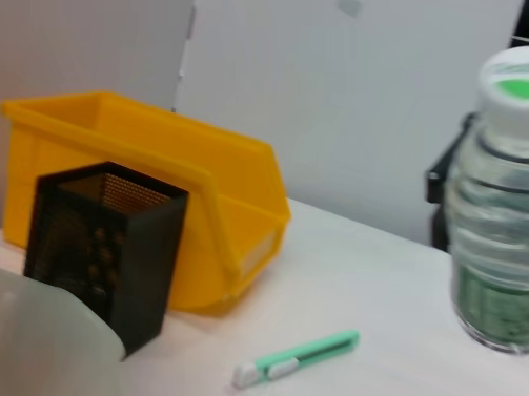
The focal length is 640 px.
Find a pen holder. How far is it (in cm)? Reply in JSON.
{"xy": [105, 233], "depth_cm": 38.2}
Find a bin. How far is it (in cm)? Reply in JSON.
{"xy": [237, 220], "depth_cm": 58.9}
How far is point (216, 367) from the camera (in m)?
0.443
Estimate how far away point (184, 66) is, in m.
0.861
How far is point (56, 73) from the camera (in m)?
0.628
